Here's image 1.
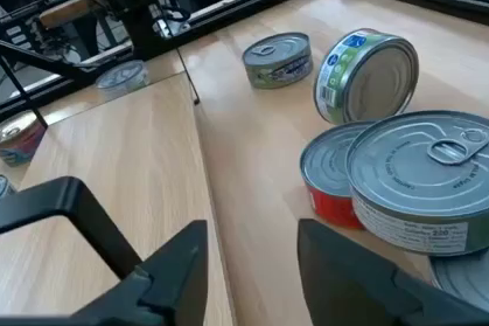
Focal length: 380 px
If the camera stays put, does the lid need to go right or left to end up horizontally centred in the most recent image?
Left.
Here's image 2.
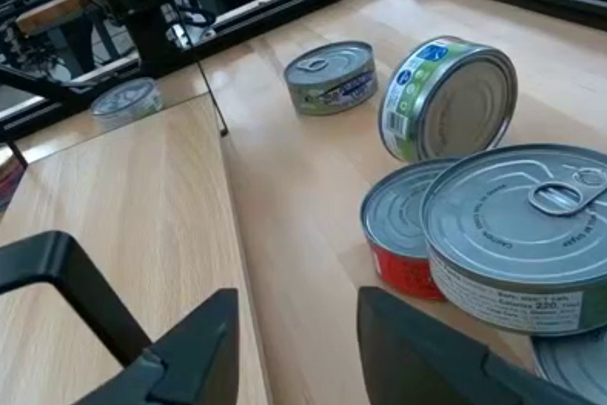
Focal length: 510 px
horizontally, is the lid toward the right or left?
Right.
